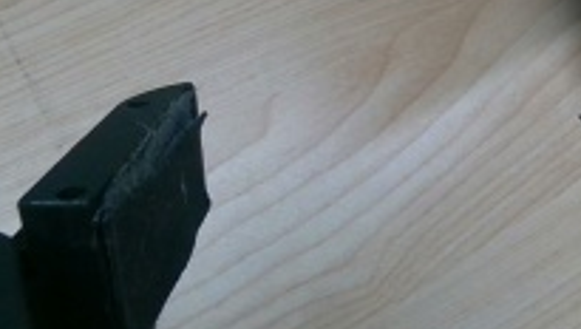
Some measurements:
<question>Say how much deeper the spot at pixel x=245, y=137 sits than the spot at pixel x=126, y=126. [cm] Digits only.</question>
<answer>12.2</answer>
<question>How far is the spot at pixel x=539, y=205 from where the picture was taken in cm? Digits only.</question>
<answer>20.1</answer>
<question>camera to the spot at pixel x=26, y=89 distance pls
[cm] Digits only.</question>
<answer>22.8</answer>
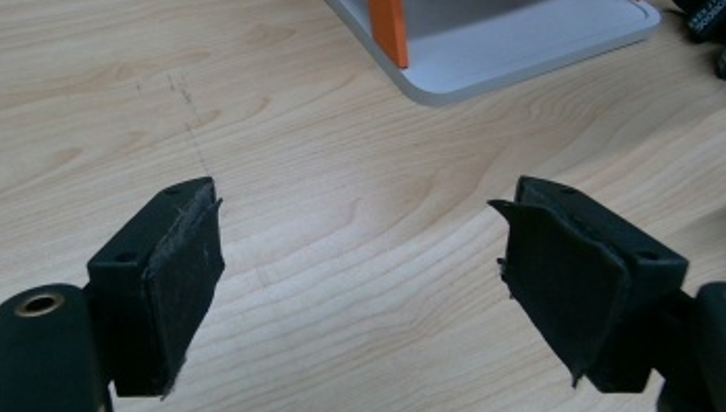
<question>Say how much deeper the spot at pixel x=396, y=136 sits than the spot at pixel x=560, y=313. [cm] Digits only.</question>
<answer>20.0</answer>
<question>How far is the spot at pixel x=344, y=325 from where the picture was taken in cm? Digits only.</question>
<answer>21.3</answer>
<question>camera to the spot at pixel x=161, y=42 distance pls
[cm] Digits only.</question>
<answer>31.4</answer>
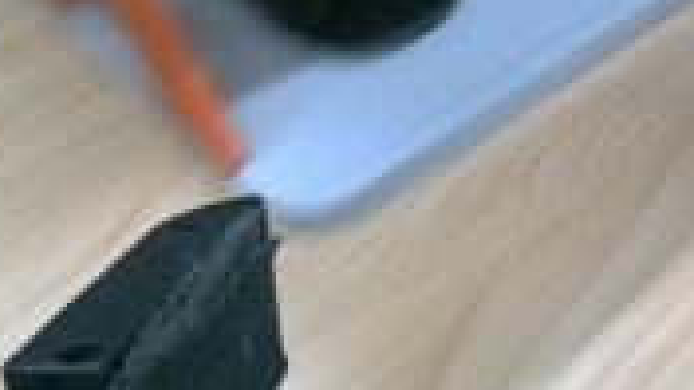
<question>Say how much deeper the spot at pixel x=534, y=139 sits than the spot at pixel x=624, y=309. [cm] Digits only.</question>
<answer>4.9</answer>
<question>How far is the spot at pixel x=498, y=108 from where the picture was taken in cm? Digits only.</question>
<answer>29.1</answer>
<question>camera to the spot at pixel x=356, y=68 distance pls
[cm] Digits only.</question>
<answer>30.6</answer>
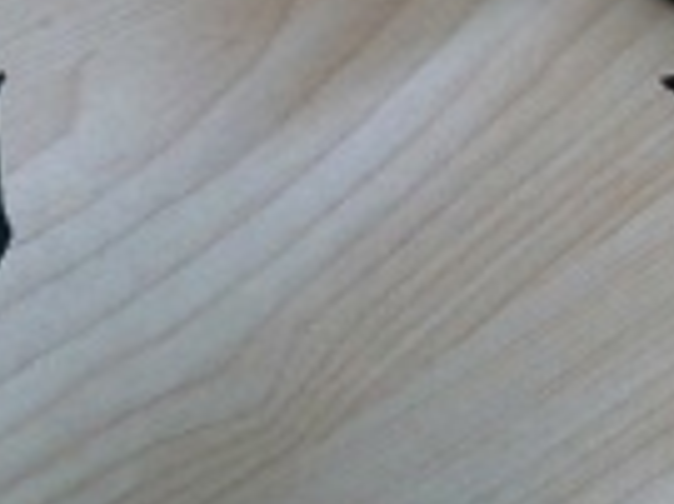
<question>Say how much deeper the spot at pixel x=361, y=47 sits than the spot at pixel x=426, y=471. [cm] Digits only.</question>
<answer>3.1</answer>
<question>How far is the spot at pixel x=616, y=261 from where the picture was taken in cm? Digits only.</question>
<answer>20.5</answer>
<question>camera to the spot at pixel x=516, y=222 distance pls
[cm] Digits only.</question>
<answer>20.6</answer>
